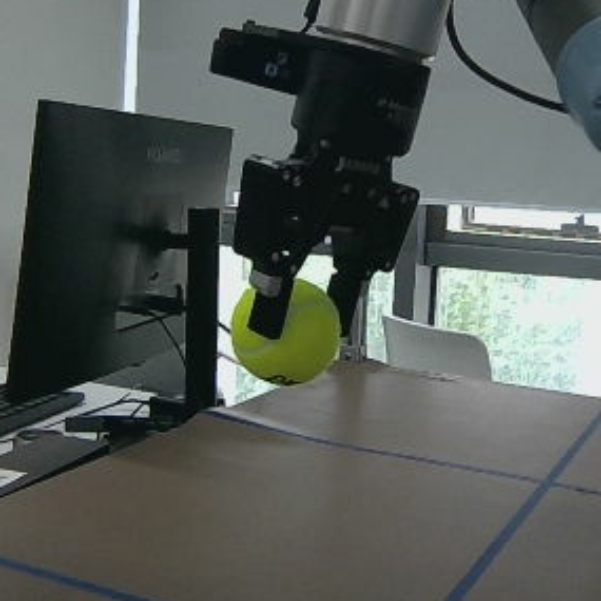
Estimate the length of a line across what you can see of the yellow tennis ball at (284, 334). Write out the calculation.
Real span: about 6.2 cm
Edges: (232, 345), (337, 323)
Span in the image = sqrt((337 - 232)^2 + (345 - 323)^2) = 107 px
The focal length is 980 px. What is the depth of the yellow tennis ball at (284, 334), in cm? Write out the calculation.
Depth = focal length * real span / span in the image = 980 * 6.2 / 107 = 56.8 cm
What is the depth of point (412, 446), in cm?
104.0
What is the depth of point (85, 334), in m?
1.088
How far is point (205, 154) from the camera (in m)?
1.365
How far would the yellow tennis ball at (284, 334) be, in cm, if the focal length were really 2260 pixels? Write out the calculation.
Depth = focal length * real span / span in the image = 2260 * 6.2 / 107 = 131.0 cm
